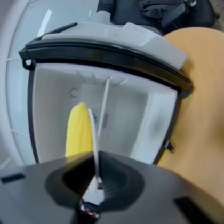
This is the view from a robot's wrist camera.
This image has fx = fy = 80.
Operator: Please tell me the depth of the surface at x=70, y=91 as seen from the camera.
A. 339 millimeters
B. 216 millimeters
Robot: A
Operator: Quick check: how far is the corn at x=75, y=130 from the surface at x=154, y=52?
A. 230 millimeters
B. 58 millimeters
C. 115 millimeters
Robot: A
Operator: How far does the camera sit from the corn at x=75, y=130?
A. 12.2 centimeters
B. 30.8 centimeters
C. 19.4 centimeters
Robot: A
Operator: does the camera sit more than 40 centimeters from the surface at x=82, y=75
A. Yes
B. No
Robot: B
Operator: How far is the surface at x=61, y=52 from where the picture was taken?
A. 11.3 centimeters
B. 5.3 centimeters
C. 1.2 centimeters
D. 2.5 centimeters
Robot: A
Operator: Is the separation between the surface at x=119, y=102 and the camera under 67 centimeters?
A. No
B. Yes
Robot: B
